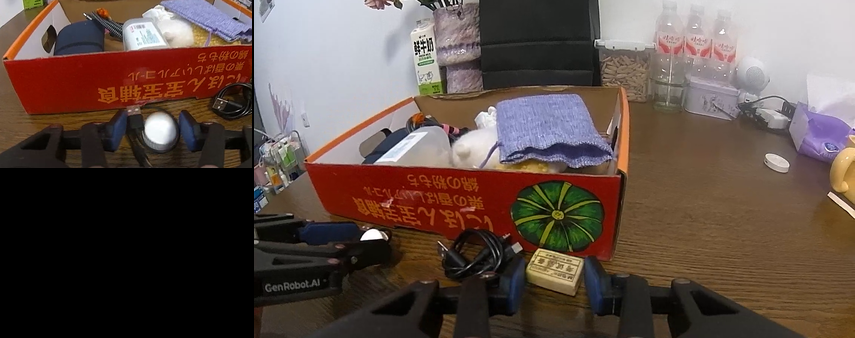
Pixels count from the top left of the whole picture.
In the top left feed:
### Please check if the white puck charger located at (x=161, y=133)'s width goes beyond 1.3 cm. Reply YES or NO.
YES

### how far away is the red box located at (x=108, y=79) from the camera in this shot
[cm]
~17.0 cm

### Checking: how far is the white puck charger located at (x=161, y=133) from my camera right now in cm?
~15.3 cm

